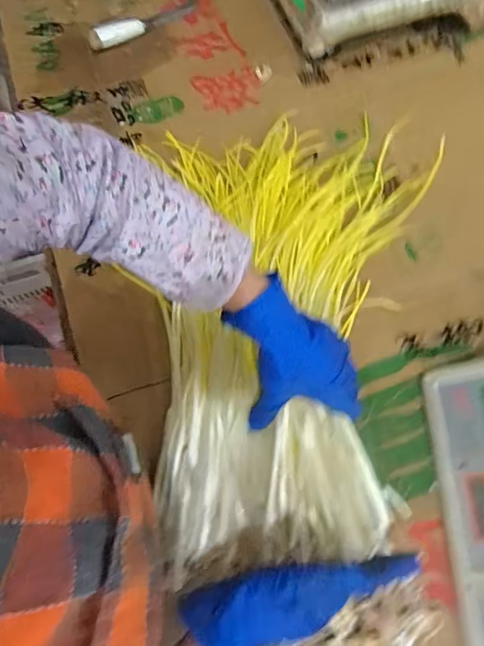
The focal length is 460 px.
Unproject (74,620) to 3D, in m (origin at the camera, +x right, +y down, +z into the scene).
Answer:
(-0.081, 0.144, 0.224)

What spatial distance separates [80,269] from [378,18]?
21.60 inches

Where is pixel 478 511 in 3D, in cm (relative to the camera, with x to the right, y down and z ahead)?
(22.5, 17.9, 43.9)

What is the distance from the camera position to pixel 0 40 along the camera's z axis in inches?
27.86

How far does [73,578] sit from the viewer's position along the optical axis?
0.22 meters

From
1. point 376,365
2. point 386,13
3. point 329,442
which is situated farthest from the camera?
point 386,13

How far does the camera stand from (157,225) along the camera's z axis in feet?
1.15

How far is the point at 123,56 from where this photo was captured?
28.19 inches

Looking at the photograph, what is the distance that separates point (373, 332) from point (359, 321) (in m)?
0.02

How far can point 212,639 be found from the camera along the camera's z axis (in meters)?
0.34

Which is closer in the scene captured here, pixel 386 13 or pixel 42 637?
pixel 42 637

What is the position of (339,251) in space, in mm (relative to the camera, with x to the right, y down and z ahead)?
(118, -87, 562)

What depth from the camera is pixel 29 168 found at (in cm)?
29.3

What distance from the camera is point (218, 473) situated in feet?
1.49

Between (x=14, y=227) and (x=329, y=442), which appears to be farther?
(x=329, y=442)

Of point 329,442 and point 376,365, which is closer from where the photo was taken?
point 329,442

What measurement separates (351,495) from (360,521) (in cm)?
2.3

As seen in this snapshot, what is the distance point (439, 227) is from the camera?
597 mm

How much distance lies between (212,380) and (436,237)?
34.3 cm

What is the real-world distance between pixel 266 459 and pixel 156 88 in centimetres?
56.8

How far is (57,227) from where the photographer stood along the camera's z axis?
32.5 centimetres

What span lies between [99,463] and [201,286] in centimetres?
16.7

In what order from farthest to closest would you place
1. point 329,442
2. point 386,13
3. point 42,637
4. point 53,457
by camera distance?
point 386,13 > point 329,442 > point 53,457 > point 42,637
